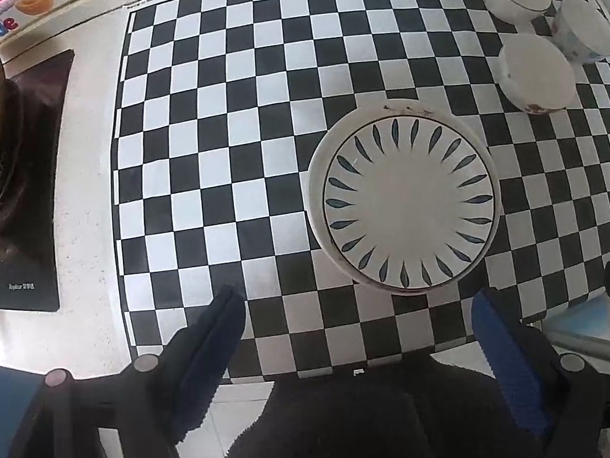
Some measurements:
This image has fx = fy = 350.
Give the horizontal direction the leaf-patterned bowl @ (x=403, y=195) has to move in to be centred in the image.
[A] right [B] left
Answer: B
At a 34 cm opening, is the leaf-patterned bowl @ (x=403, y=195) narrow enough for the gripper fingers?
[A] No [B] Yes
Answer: B
